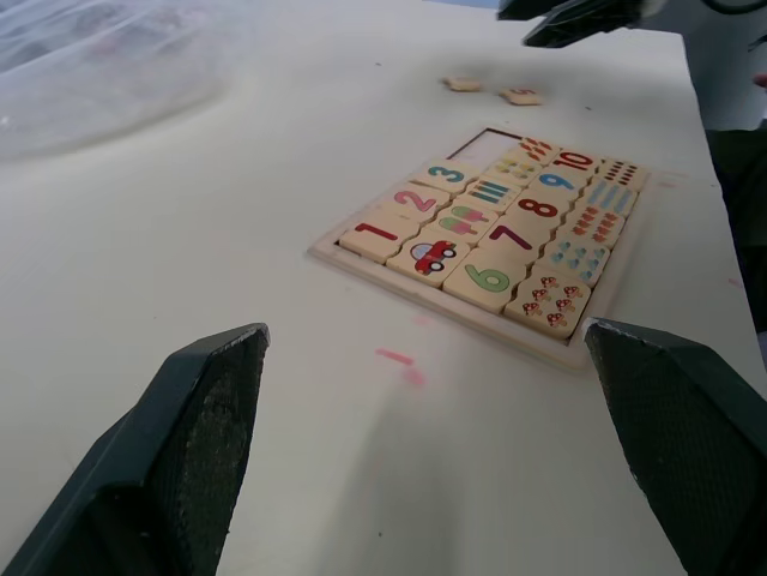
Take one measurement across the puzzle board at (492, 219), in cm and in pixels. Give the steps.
Actual size: about 12.7 cm
Opposite edges: (402, 181), (621, 274)
Size in pixels = sqrt((621 - 402)^2 + (274 - 181)^2) = 238 px
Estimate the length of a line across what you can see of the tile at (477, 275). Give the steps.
Actual size: about 2.6 cm
Opposite edges: (458, 266), (511, 291)
Size in pixels = sqrt((511 - 458)^2 + (291 - 266)^2) = 59 px
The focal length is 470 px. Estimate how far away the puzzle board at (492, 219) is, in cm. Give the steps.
Depth = focal length * actual size / size in pixels = 470 * 12.7 / 238 = 25.1 cm
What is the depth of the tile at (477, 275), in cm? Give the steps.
Depth = focal length * actual size / size in pixels = 470 * 2.6 / 59 = 20.7 cm
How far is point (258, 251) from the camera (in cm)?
22.6
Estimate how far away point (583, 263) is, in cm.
22.4
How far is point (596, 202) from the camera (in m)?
0.269
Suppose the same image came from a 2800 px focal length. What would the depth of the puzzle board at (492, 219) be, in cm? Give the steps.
Depth = focal length * actual size / size in pixels = 2800 * 12.7 / 238 = 149.4 cm
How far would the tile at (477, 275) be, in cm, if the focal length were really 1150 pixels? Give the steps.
Depth = focal length * actual size / size in pixels = 1150 * 2.6 / 59 = 50.7 cm
